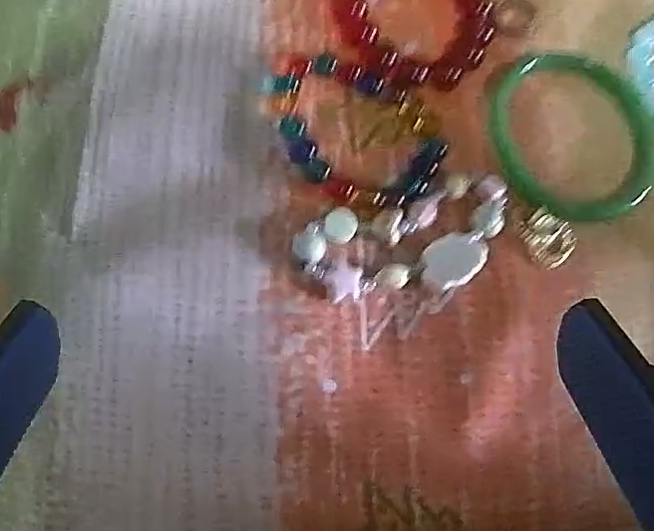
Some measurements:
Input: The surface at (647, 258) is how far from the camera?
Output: around 21.0 cm
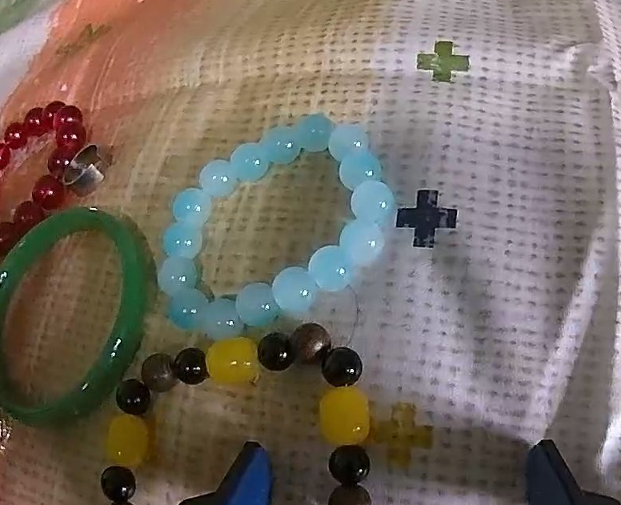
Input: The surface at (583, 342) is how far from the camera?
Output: around 10.3 cm
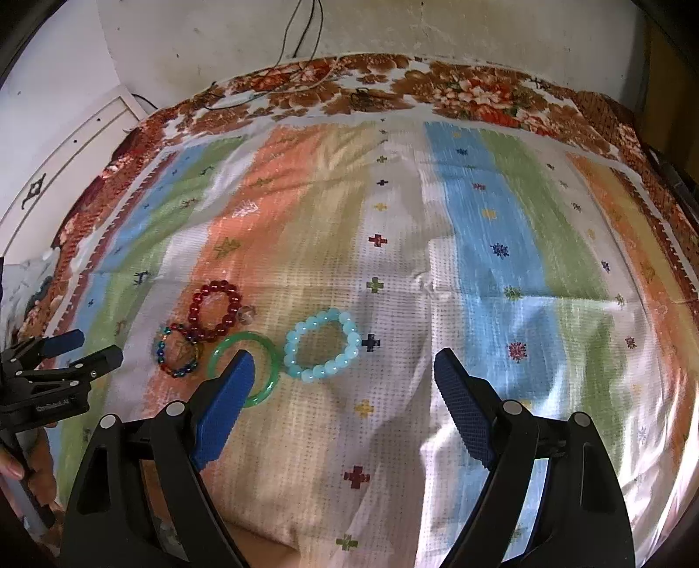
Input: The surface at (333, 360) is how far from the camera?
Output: around 22.1 cm
